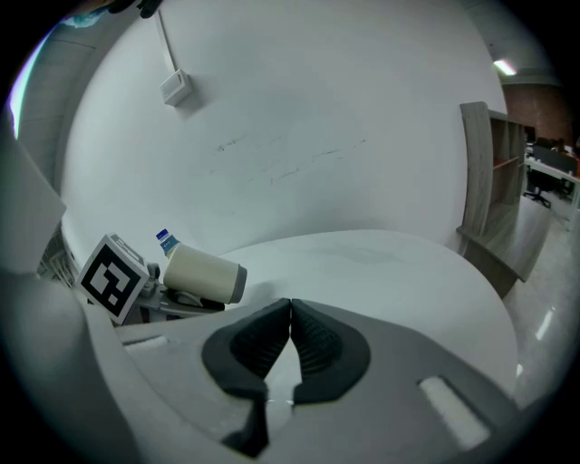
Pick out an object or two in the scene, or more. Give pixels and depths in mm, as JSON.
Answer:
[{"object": "dryer", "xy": [204, 271], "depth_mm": 162}]

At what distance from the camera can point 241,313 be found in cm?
7.8

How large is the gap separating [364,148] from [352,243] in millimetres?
296

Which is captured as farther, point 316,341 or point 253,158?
point 253,158

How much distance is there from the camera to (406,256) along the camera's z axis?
19.4 centimetres

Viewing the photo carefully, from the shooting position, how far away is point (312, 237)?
0.369m

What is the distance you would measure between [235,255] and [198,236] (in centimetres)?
17.6

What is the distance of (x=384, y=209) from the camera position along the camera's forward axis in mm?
427

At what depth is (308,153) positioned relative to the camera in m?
0.358

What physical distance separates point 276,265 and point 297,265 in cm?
5.6

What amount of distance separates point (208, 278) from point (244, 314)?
0.384ft

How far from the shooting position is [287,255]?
342 millimetres

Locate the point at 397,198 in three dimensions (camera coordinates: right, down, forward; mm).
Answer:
(382, -119, 409)

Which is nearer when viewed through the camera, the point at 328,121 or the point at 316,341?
the point at 316,341

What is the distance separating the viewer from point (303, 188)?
402 millimetres

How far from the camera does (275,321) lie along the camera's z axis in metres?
0.087

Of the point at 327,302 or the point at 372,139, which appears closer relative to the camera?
the point at 327,302

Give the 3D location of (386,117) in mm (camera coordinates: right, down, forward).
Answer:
(297, -353, 296)
